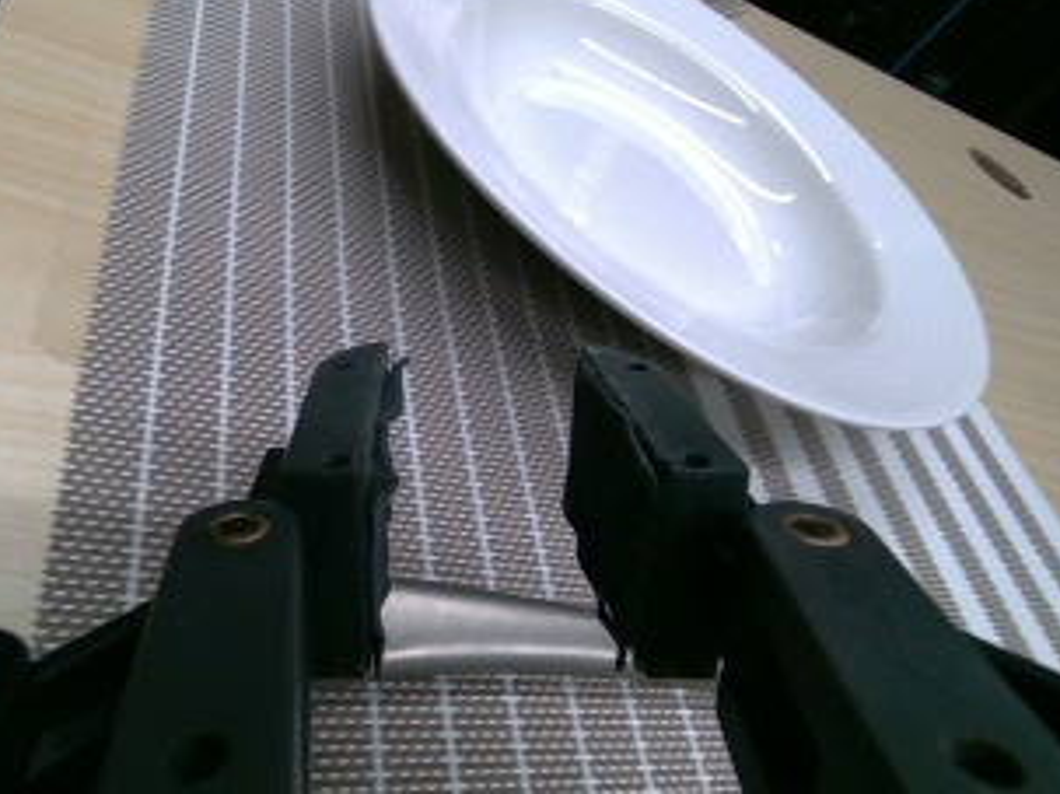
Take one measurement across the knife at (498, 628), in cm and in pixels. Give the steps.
Actual span ≈ 1.3 cm
Opposite edges: (498, 594), (500, 671)
Apparent span = √((500 − 498)² + (671 − 594)²) = 77 px
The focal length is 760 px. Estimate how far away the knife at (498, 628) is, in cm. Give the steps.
Depth = focal length × actual span / apparent span = 760 × 1.3 / 77 = 12.8 cm
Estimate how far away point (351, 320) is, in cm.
16.8
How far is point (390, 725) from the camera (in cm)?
12.0
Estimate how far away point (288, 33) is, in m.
0.226
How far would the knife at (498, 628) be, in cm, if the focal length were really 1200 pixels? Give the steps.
Depth = focal length × actual span / apparent span = 1200 × 1.3 / 77 = 20.3 cm
